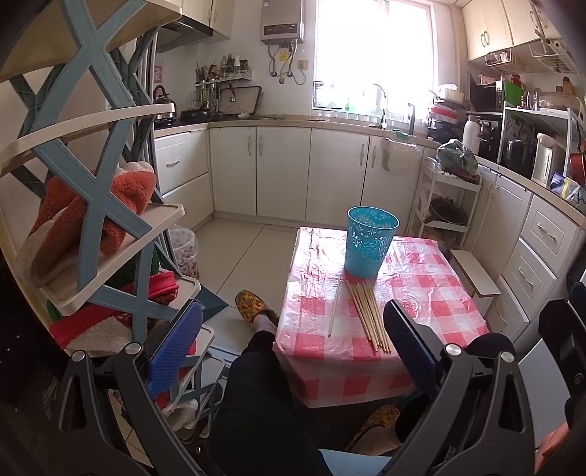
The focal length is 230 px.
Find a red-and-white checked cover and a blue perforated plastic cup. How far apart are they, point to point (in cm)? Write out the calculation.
Red-and-white checked cover: at (338, 369), depth ≈ 37.6 cm
Blue perforated plastic cup: at (371, 248), depth ≈ 53.0 cm
Offset in the image plane ≈ 24.9 cm
Depth offset = 53.0 - 37.6 = 15.4 cm
Total distance = √(offset in the image plane² + depth offset²) = √(24.9² + 15.4²) = 29.3 cm
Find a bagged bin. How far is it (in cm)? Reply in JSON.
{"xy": [186, 258], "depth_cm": 101.8}
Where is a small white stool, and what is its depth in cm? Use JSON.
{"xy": [481, 288], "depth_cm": 75.6}
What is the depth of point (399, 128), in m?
1.661
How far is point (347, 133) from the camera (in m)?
1.296
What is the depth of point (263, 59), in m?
1.547
